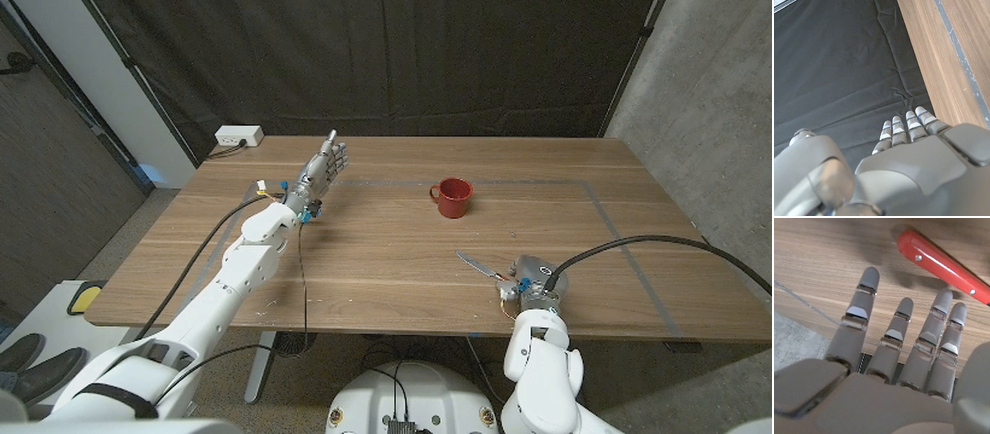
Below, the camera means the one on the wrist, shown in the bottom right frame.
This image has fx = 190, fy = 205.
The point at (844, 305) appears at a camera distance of 34.0cm.
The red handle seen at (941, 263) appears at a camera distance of 13.1cm.
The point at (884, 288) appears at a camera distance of 22.2cm.
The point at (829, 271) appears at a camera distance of 24.0cm.
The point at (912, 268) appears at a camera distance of 16.7cm.
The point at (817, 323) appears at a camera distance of 56.9cm.
